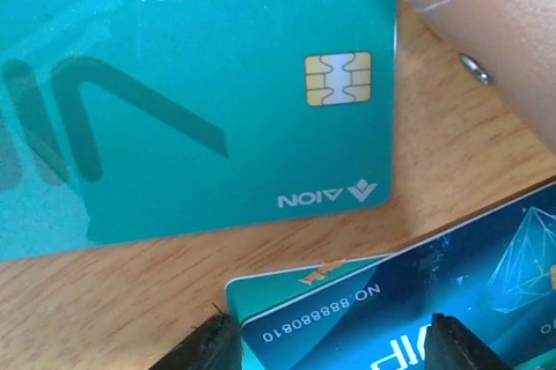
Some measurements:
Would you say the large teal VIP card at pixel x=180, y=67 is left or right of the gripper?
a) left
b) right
a
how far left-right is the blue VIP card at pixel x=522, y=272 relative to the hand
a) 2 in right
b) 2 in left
a
